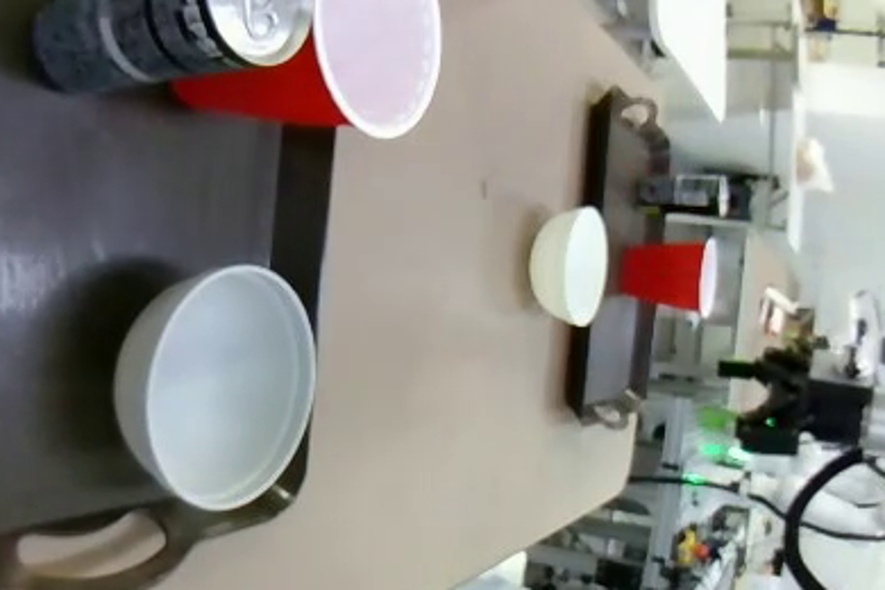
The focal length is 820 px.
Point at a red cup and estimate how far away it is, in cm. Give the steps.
Pixel: (672, 273)
Edges: (668, 243), (668, 305)
Apparent span = 305 − 243 = 62 px
Actual span ≈ 7.6 cm
Depth = focal length × actual span / apparent span = 820 × 7.6 / 62 = 100.5 cm
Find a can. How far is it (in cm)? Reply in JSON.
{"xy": [214, 5], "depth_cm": 23.9}
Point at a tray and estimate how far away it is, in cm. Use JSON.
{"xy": [3, 216], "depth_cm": 30.5}
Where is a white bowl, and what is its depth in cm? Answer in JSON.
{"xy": [214, 368], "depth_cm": 40.8}
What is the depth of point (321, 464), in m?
0.532
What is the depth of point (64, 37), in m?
0.280
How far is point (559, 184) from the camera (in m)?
0.827
